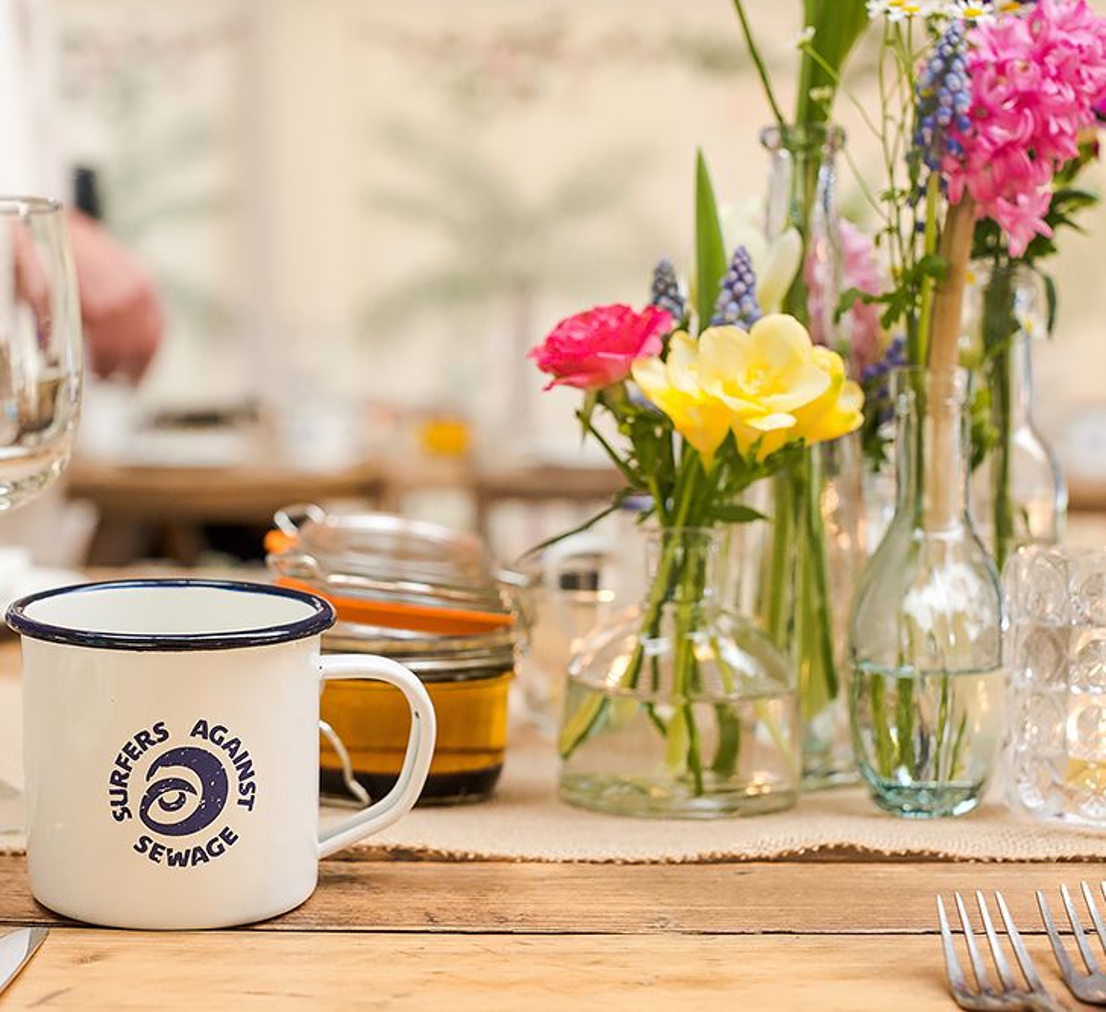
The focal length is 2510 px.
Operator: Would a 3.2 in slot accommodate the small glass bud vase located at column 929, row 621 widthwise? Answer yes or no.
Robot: yes
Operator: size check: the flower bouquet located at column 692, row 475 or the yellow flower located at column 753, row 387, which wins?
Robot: Probably the flower bouquet.
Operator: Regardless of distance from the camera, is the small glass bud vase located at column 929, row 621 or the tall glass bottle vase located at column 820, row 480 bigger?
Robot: The tall glass bottle vase is bigger.
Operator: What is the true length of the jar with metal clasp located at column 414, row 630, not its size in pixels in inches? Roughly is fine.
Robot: Probably 4 in.
